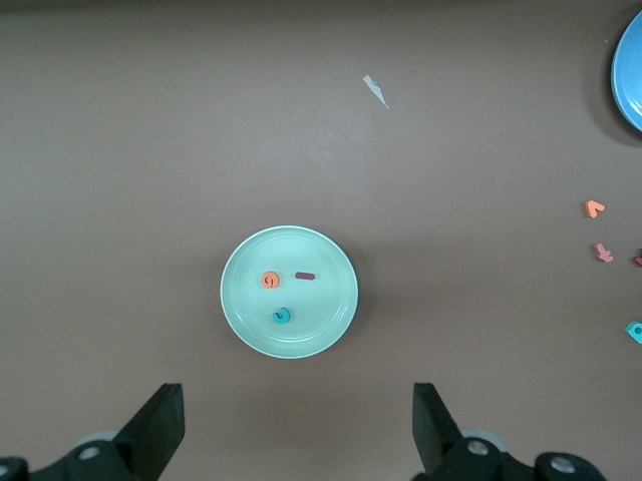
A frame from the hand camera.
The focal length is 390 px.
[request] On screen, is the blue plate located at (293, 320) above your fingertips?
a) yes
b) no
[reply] a) yes
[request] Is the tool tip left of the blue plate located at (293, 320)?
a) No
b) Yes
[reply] a) No
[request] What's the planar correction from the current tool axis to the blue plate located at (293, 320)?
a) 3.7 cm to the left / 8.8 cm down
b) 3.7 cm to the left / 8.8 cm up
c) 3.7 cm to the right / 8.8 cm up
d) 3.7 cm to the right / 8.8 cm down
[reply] a) 3.7 cm to the left / 8.8 cm down
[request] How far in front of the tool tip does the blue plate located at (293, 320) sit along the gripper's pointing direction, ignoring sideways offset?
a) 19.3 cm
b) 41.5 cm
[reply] b) 41.5 cm
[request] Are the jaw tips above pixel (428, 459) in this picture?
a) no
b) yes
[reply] b) yes
